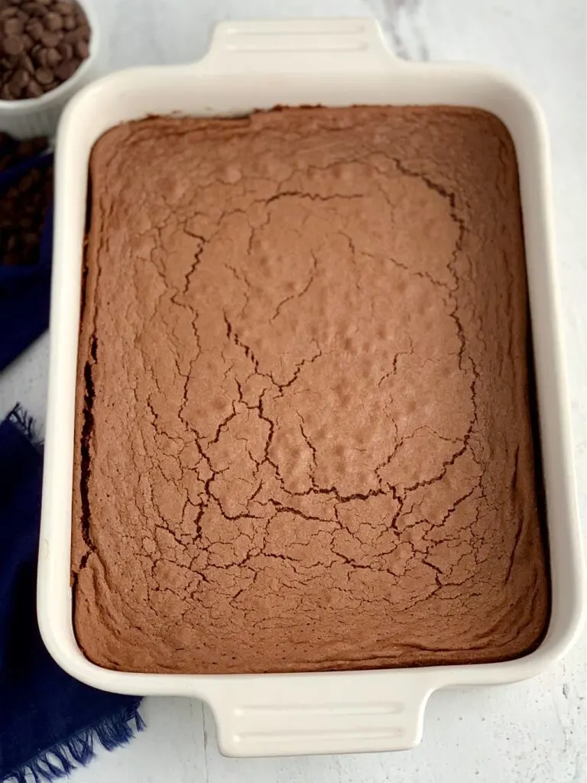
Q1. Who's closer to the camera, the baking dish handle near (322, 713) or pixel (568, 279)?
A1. The baking dish handle near (322, 713)

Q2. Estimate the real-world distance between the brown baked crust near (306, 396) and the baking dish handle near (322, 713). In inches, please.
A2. Around 6.2 inches

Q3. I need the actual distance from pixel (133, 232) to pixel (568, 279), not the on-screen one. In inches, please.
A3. Around 9.5 inches

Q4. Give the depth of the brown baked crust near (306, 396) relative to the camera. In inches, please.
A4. Around 26.5 inches

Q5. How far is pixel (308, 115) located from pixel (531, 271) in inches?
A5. Around 5.6 inches

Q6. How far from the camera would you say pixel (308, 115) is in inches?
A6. Around 27.4 inches

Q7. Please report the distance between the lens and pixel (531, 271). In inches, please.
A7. Around 26.5 inches

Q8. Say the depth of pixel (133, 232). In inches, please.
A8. Around 27.4 inches

